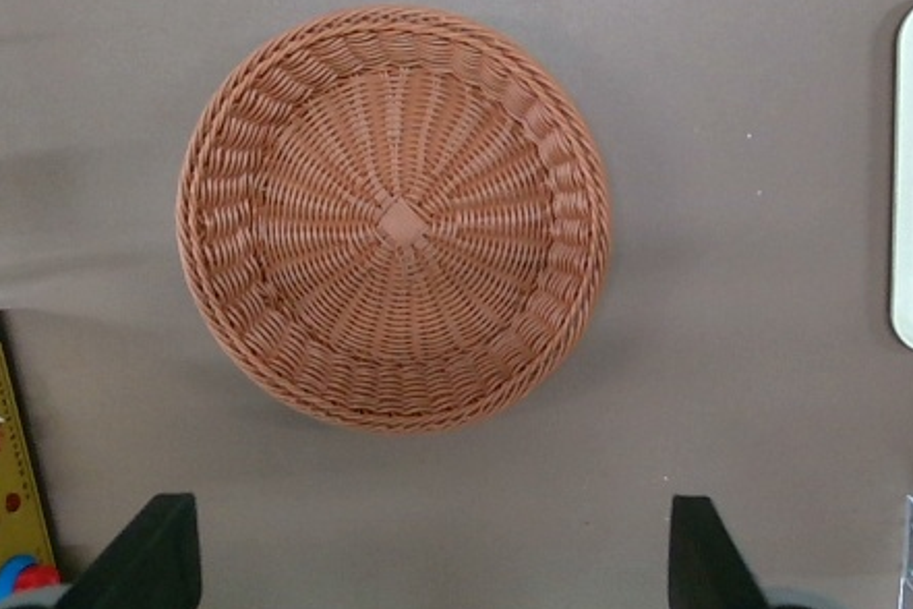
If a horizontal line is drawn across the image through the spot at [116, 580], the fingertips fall above it.
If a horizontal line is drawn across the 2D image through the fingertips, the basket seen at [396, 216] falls above it.
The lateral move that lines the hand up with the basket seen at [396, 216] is 61 millimeters to the left.
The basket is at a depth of 588 millimeters.
